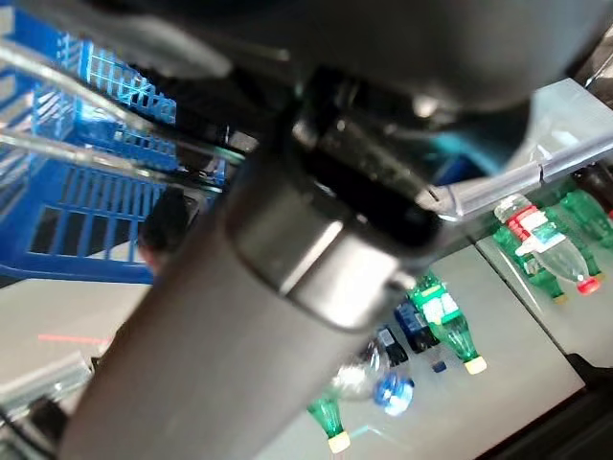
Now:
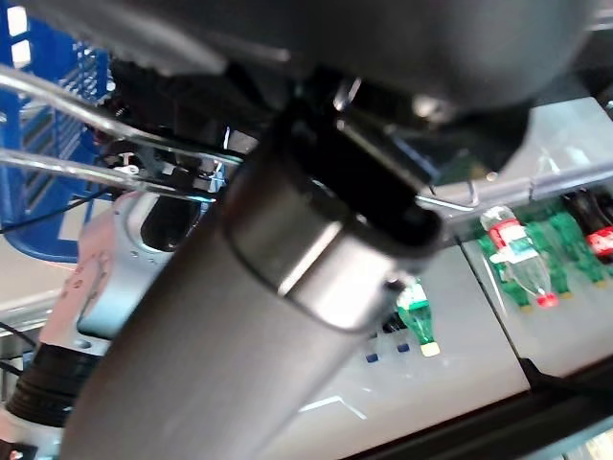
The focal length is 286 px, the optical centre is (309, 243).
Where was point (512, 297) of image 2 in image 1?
[543, 290]
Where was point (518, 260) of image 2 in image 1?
[547, 247]
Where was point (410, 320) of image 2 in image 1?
[446, 336]
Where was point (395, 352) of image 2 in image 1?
[431, 373]
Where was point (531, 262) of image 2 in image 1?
[561, 247]
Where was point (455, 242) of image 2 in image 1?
[468, 242]
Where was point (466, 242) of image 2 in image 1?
[481, 240]
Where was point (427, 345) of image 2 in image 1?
[472, 362]
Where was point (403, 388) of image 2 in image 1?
[449, 413]
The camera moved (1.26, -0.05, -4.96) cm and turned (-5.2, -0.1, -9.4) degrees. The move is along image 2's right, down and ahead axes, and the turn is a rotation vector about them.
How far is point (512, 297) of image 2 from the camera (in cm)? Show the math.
Match in image 1: (543, 290)
Lens distortion: small
Corrected for the turn = (543, 290) rotated by (5.2, 0.1, 9.4) degrees = (531, 301)
Disparity in x = 531 - 512 = 19 px
Pixels from centre = 531 - 309 = 222 px
Depth = (focal length × move right - pixels from centre × move ahead) / disparity = (286 × 1.26 - 222 × (-4.96)) / 19 = (360.36 - (-1101.12)) / 19 = 1461.48 / 19 = 76.9 cm
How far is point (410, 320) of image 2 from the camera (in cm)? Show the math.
Match in image 1: (446, 336)
Lens distortion: small
Corrected for the turn = (446, 336) rotated by (5.2, 0.1, 9.4) degrees = (428, 329)
Disparity in x = 428 - 410 = 18 px
Pixels from centre = 428 - 309 = 119 px
Depth = (focal length × move right - pixels from centre × move ahead) / disparity = (286 × 1.26 - 119 × (-4.96)) / 18 = (360.36 - (-590.24)) / 18 = 950.6 / 18 = 52.8 cm
